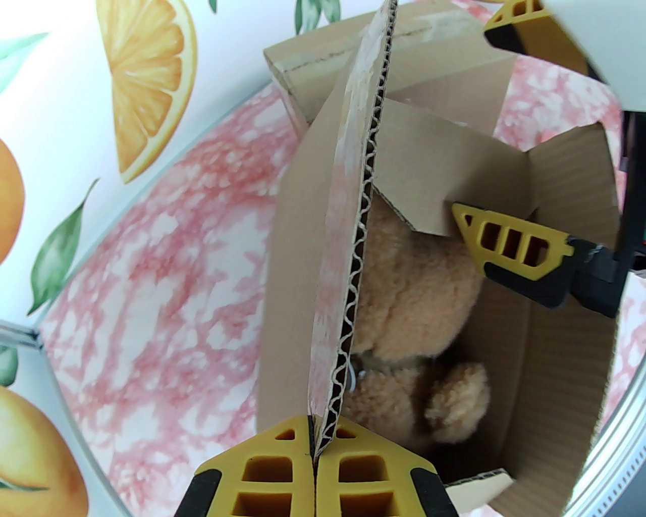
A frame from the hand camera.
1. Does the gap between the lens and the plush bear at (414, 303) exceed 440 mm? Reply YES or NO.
NO
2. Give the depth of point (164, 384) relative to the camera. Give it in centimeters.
38.0 cm
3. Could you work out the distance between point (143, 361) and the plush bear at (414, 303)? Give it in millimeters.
372 mm
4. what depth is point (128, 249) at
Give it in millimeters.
454 mm
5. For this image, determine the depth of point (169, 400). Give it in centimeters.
37.2 cm
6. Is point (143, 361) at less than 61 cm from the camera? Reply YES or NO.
YES
